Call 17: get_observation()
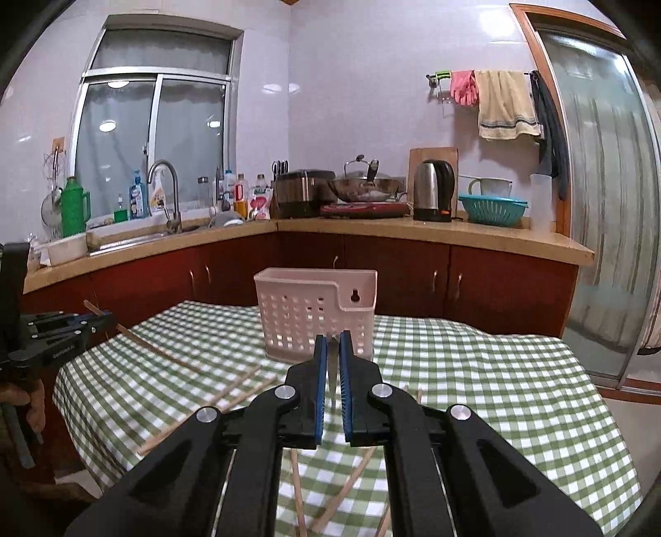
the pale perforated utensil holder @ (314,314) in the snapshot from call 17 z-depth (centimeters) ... 37.1
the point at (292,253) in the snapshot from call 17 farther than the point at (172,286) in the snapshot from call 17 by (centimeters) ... 30.3
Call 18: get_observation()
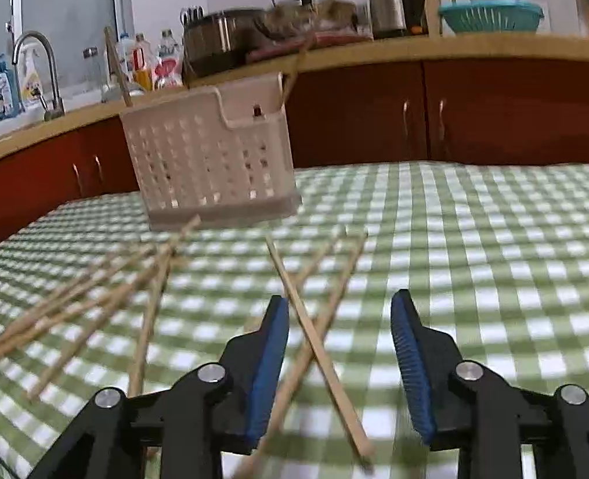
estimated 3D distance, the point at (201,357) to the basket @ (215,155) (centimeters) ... 21.3
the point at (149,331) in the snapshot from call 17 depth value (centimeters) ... 49.3
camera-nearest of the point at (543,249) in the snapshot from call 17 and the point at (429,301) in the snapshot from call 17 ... point at (543,249) in the snapshot from call 17
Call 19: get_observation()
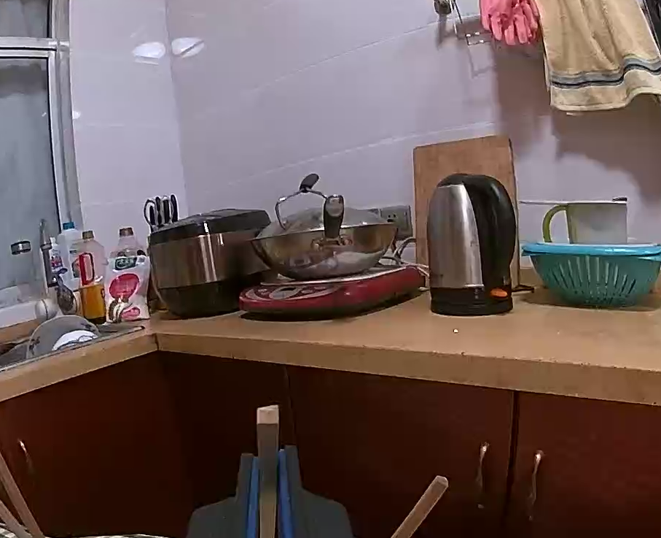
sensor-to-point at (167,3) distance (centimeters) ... 162.6
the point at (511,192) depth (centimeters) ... 96.4
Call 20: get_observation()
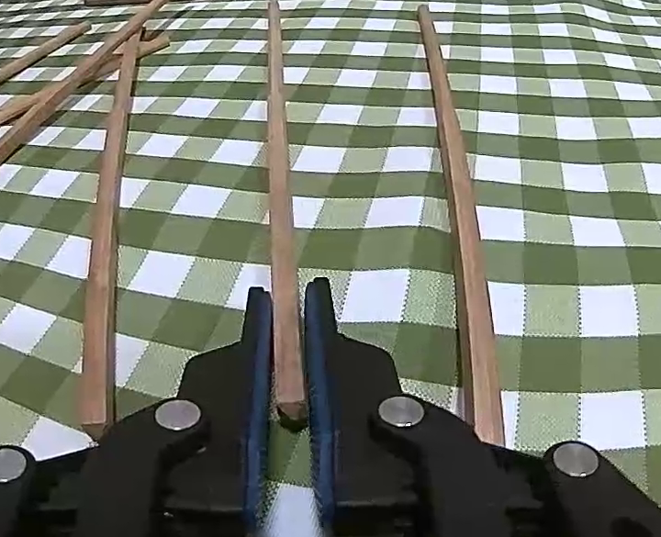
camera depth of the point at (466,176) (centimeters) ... 16.0
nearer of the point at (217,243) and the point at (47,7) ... point at (217,243)
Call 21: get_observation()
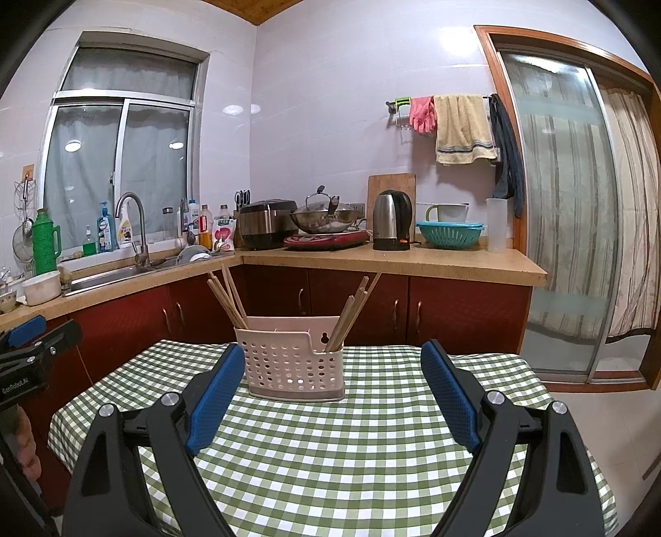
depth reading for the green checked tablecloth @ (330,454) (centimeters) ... 30.3
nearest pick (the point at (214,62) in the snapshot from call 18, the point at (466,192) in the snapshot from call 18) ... point at (466,192) in the snapshot from call 18
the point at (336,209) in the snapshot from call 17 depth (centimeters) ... 98.4
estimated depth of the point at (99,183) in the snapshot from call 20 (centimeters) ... 17.1
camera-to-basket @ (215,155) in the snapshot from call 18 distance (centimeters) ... 34.8
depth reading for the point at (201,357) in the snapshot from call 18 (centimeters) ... 20.1
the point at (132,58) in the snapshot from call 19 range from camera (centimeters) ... 151.5
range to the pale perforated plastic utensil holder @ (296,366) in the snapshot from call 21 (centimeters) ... 41.1
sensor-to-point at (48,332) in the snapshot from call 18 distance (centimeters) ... 24.1
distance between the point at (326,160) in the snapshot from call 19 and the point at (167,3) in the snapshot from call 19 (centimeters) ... 114.1
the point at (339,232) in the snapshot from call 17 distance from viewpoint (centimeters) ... 85.4
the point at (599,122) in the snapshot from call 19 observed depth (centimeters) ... 84.3
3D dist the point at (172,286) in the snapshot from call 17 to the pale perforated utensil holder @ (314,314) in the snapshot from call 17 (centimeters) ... 64.8
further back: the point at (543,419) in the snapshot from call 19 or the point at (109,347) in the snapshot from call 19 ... point at (109,347) in the snapshot from call 19
